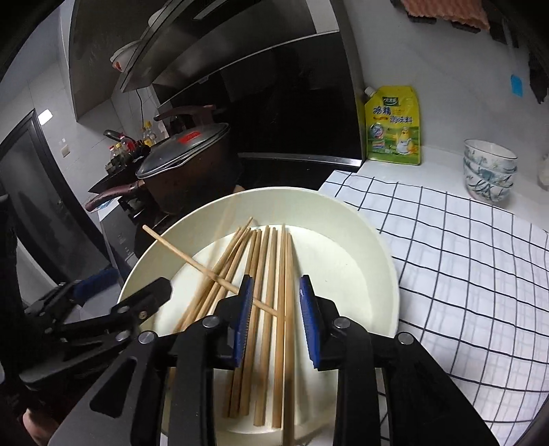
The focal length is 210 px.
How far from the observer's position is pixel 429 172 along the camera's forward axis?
0.34m

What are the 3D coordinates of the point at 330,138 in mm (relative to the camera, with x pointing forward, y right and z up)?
(428, 123, 214)

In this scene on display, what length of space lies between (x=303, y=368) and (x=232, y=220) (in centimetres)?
21.8

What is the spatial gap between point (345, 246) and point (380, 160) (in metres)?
0.30

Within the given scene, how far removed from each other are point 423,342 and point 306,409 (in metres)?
0.13

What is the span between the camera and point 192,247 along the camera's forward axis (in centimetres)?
29.4

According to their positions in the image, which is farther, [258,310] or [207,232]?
[207,232]

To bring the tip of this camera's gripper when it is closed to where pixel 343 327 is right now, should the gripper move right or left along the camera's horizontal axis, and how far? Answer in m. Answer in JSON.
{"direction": "right", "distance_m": 0.026}

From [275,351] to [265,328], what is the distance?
2.5 centimetres

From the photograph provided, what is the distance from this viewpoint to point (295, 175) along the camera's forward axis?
45.5 centimetres

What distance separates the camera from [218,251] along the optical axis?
29.2cm

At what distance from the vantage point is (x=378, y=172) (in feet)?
1.26

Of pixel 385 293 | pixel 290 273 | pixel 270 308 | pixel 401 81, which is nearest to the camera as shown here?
pixel 385 293

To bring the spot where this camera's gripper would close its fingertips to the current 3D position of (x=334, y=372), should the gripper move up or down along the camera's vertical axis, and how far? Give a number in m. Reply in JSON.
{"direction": "down", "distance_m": 0.081}

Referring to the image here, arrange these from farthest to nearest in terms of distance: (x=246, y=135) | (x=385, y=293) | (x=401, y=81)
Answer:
(x=246, y=135) → (x=401, y=81) → (x=385, y=293)

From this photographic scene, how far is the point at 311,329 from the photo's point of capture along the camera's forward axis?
0.265 ft

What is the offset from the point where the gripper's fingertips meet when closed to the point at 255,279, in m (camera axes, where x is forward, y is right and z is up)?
(0.107, -0.025, -0.015)

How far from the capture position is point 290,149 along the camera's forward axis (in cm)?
51.8

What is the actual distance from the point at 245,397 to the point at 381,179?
383 mm

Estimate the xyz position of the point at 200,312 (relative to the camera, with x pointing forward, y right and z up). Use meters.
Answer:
(0.214, -0.084, -0.087)

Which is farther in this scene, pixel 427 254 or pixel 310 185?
pixel 310 185

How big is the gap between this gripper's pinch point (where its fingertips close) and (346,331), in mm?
62

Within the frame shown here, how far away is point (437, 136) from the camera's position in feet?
1.04

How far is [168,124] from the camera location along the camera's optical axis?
830 millimetres

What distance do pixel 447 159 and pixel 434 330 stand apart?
14.79 inches

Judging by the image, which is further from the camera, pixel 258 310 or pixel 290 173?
pixel 290 173

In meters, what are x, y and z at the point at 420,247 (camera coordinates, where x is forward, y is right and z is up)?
(0.231, 0.192, -0.017)
